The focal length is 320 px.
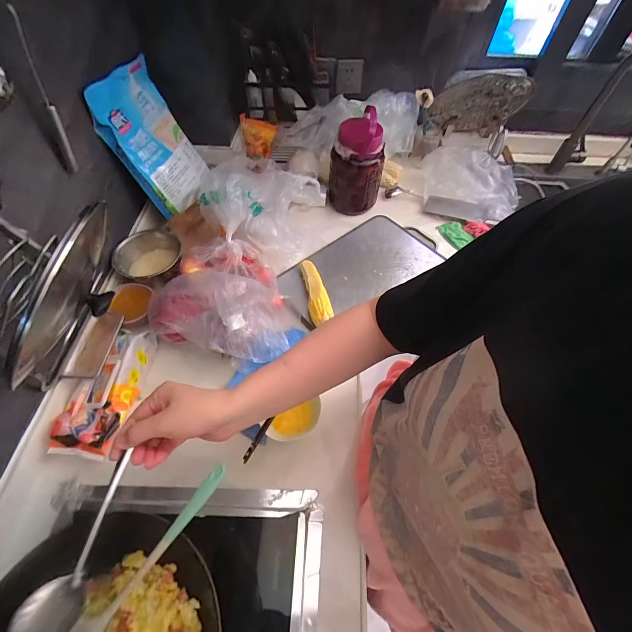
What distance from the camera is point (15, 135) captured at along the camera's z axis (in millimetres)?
652

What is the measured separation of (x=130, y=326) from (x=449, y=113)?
1.049 m

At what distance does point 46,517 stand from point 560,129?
166.5 cm

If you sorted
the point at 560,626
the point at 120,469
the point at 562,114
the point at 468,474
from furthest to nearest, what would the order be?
the point at 562,114, the point at 120,469, the point at 468,474, the point at 560,626

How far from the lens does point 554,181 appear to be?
105.7 cm

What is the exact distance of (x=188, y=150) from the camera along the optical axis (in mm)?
885

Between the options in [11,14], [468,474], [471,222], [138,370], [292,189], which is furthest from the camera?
[471,222]

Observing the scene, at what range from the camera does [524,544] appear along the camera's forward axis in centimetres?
21.0

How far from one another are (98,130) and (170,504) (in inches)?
29.94

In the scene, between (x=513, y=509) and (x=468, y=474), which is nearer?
(x=513, y=509)

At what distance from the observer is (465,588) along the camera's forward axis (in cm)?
24.2

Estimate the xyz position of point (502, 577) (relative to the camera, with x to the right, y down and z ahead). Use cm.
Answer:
(12.7, 17.8, 21.8)

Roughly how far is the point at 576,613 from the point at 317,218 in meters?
0.924

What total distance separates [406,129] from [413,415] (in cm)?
98.7

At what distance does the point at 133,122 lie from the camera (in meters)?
0.764

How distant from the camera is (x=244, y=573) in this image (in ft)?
2.210

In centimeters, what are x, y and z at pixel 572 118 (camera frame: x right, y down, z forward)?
(82.4, -63.4, 103.1)

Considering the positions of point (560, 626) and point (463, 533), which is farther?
point (463, 533)

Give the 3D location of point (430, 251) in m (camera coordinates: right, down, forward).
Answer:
(0.310, -0.174, 0.868)

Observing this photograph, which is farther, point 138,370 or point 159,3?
point 159,3

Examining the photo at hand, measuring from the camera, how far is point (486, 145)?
1046mm

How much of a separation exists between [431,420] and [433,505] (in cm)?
7.5

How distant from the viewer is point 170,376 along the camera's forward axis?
71.0 centimetres
